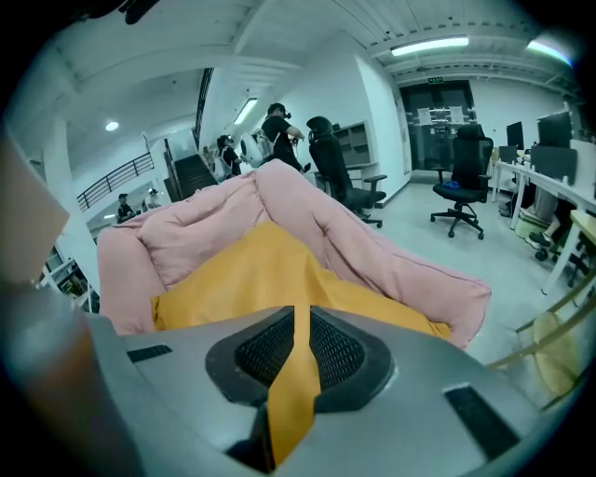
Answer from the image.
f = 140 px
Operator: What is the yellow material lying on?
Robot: The pink cushioned item
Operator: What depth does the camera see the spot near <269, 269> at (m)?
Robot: 0.25
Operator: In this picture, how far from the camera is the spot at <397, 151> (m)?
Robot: 2.00
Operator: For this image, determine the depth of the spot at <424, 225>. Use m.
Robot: 1.26
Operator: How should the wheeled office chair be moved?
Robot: Roll it gently by its backrest
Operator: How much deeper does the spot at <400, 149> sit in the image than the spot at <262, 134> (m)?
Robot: 0.86
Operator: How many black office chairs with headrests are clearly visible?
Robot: Two
